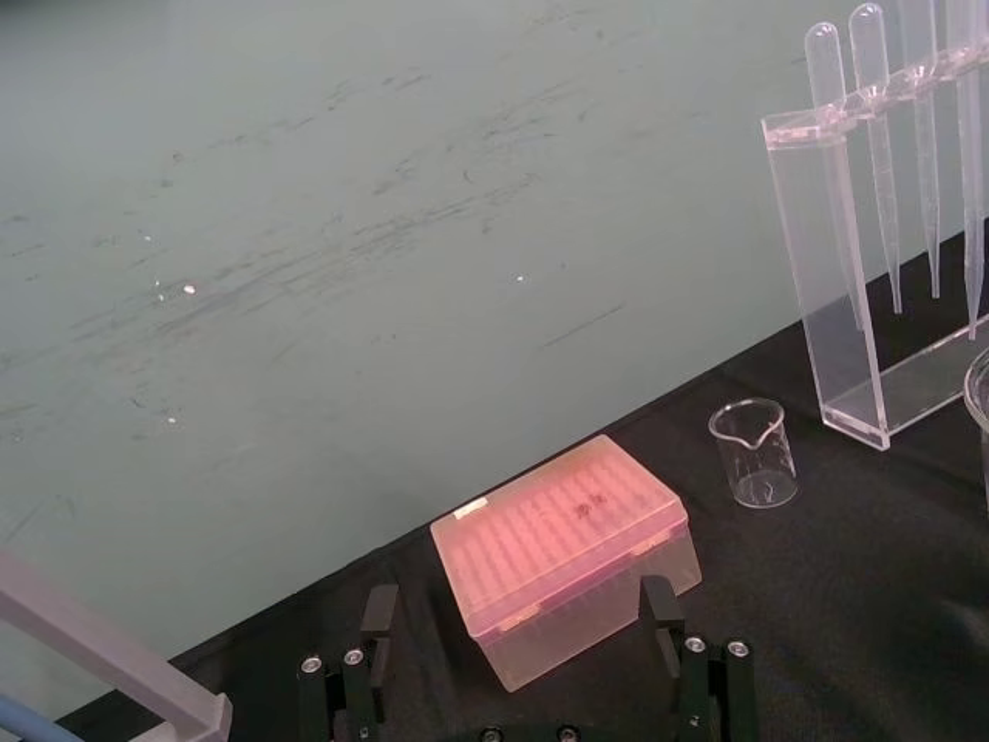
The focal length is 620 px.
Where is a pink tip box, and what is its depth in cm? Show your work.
Location: (560, 544)
Opposite edges: (461, 613), (679, 497)
Apparent span = sqrt((679 - 461)^2 + (613 - 497)^2) = 247 px
True span ≈ 11.7 cm
Depth = focal length * true span / apparent span = 620 * 11.7 / 247 = 29.4 cm
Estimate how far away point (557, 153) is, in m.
0.640
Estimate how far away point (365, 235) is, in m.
0.606
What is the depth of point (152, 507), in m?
0.627
